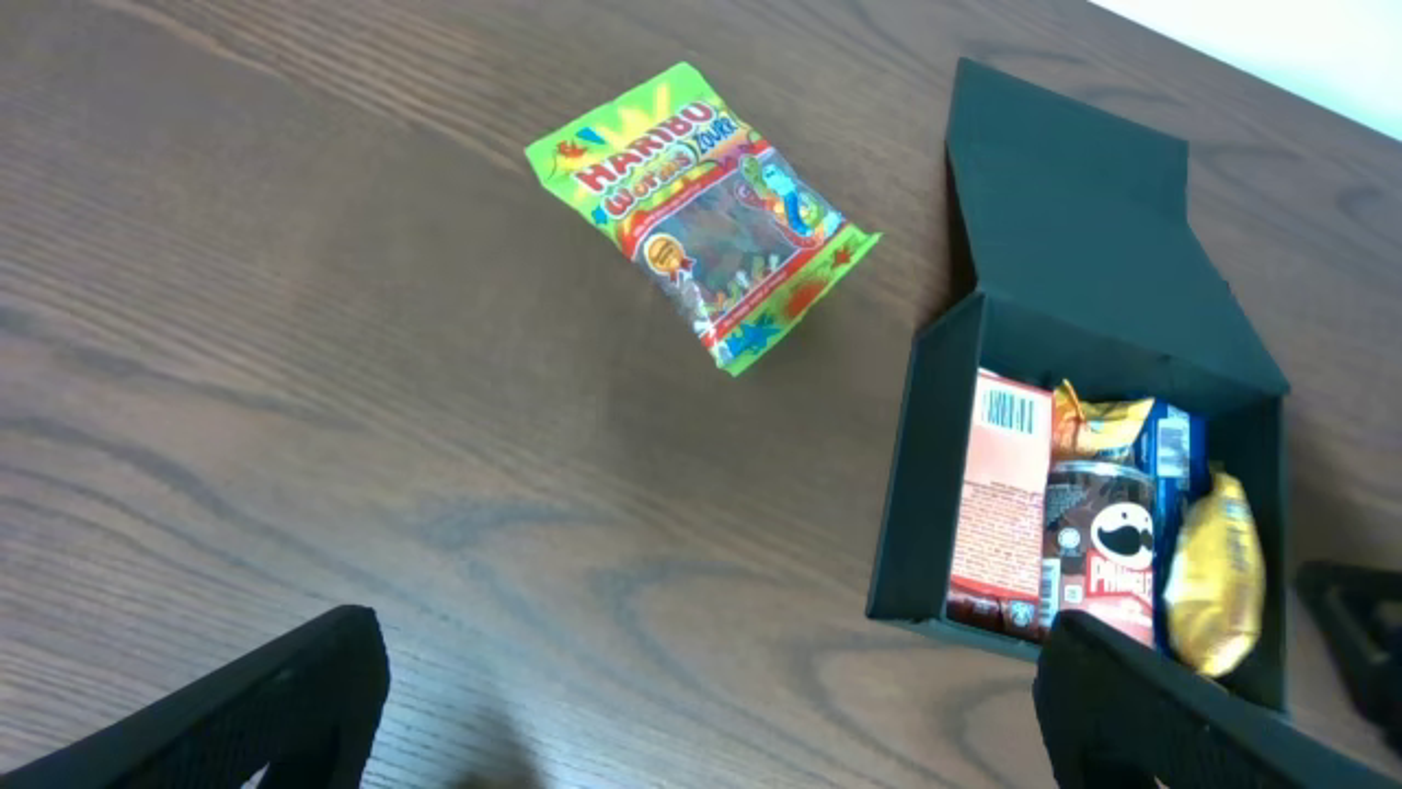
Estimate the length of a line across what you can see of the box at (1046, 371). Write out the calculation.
True size: about 21.1 cm
Edge pixels: (912, 349), (1282, 411)
Size in the image = sqrt((1282 - 912)^2 + (411 - 349)^2) = 375 px
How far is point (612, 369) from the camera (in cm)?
42.0
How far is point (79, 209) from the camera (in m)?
0.388
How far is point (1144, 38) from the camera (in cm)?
57.9
